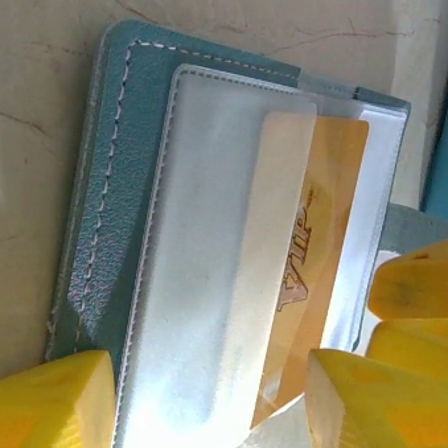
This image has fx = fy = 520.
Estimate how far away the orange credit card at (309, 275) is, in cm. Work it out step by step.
True size ~ 8.5 cm
Edges: (281, 406), (343, 118)
Size in pixels = sqrt((343 - 281)**2 + (406 - 118)**2) = 295 px
Depth = focal length * true size / size in pixels = 520 * 8.5 / 295 = 15.0 cm
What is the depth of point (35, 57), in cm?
7.3
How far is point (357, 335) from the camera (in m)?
0.209
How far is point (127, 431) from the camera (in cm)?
9.7
